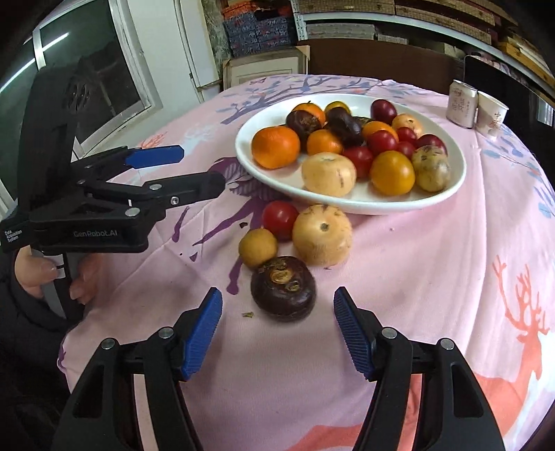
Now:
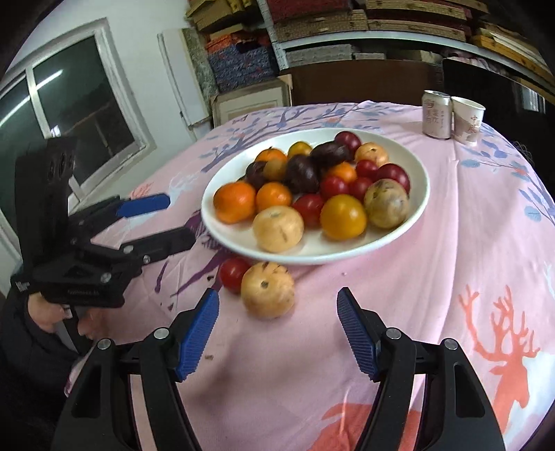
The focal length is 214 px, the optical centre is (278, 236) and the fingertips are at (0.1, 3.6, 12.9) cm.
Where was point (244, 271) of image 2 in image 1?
[295, 214]
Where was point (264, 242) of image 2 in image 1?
[317, 186]
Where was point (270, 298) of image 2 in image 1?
[332, 241]
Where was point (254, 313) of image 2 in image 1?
[311, 258]
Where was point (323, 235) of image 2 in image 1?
[370, 188]
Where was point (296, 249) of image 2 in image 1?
[347, 198]
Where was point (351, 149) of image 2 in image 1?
[389, 116]
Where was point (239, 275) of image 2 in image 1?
[289, 218]
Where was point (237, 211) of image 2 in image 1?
[280, 155]
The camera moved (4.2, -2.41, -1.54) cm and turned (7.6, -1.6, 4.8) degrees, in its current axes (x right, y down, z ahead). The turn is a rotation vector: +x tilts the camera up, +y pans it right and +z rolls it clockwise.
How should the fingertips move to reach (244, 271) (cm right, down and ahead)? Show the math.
Match in image 1: (295, 214)
Lens distortion: small
Corrected for the turn = (295, 214) rotated by (-7.6, 1.6, -4.8) degrees = (300, 241)
Parallax in x = 300 - 244 = 56 px
Pixels from centre = 300 - 278 = 22 px
Depth = (focal length * move right - pixels from centre * move ahead) / parallax = (214 * 4.2 - 22 * (-1.54)) / 56 = (898.8 - (-33.88)) / 56 = 932.68 / 56 = 16.7 cm
Right of the camera ≈ -2.8 cm
Down from the camera ≈ 2.8 cm
Offset = (right, down, depth) - fingertips = (-2.8, 2.8, 16.7) - (0.1, 3.6, 12.9) = (-2.9, -0.8, 3.8) cm
Between the fingers? no
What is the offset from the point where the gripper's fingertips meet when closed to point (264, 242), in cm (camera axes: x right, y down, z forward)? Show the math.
Match in image 1: (317, 186)
Lens distortion: small
Corrected for the turn = (317, 186) rotated by (-7.6, 1.6, -4.8) degrees = (319, 212)
Parallax in x = 319 - 264 = 55 px
Pixels from centre = 319 - 278 = 41 px
Depth = (focal length * move right - pixels from centre * move ahead) / parallax = (214 * 4.2 - 41 * (-1.54)) / 55 = (898.8 - (-63.14)) / 55 = 961.94 / 55 = 17.5 cm
Right of the camera = (x - centre x) * depth / focal length = (264 - 278) * 17.5 / 214 = -1.1 cm
Down from the camera = (y - centre y) * depth / focal length = (242 - 236) * 17.5 / 214 = 0.5 cm
Offset = (right, down, depth) - fingertips = (-1.1, 0.5, 17.5) - (0.1, 3.6, 12.9) = (-1.2, -3.1, 4.6) cm
Between the fingers? no
